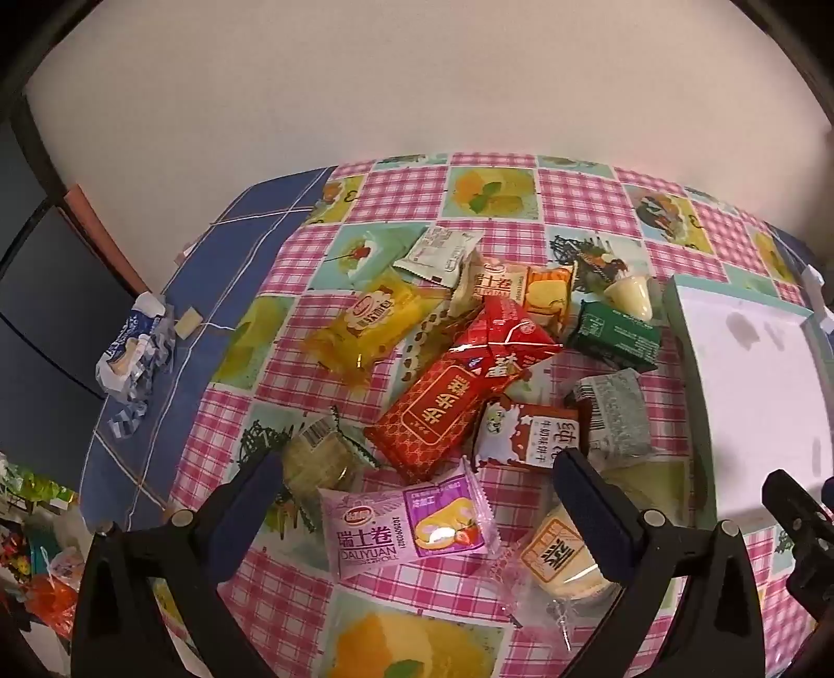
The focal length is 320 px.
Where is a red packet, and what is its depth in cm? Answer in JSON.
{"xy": [430, 420], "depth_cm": 21.4}
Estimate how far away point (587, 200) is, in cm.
31.8
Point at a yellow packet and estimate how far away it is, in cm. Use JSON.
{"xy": [363, 333], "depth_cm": 22.2}
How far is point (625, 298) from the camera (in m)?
0.219
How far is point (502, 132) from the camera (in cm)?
36.9
